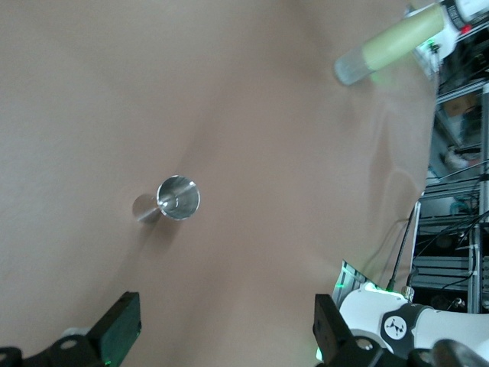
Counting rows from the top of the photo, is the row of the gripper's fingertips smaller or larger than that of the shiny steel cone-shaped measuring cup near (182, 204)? The row number is larger for the gripper's fingertips.
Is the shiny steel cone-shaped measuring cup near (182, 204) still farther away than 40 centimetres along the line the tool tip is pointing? No
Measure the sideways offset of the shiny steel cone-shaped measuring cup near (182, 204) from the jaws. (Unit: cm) Roughly 6.4 centimetres left.
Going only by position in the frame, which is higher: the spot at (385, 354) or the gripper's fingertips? In the frame, the gripper's fingertips appear higher than the spot at (385, 354).
